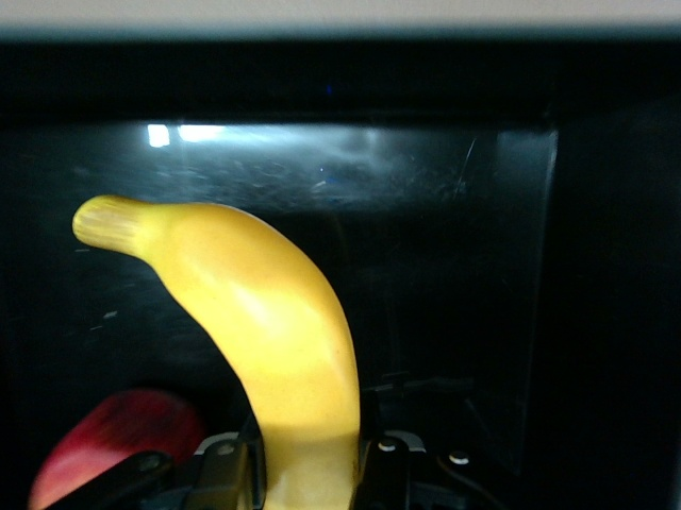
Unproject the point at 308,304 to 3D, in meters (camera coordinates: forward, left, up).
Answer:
(0.117, 0.010, -0.013)

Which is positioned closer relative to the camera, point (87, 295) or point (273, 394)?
point (273, 394)

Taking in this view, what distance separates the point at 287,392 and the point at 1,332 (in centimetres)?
21.3

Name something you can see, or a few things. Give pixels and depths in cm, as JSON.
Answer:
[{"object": "apple", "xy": [105, 435], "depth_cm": 19.4}, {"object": "box floor", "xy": [459, 266], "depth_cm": 23.1}, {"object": "banana", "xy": [266, 319], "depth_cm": 11.3}]

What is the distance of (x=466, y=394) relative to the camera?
249mm

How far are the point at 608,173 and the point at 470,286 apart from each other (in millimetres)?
87

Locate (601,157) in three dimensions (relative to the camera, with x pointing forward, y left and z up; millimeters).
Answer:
(188, -119, 47)

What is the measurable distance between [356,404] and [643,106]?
16.4cm

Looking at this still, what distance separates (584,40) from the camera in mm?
126

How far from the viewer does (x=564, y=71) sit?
0.152 m

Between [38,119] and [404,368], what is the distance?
0.237 m

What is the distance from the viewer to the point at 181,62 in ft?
0.462

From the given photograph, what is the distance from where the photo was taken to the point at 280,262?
11.9cm

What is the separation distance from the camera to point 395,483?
95 millimetres

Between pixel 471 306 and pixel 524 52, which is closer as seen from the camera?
pixel 524 52

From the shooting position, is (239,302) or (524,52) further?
(524,52)

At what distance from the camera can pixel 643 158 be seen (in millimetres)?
169

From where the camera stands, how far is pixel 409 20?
0.388ft
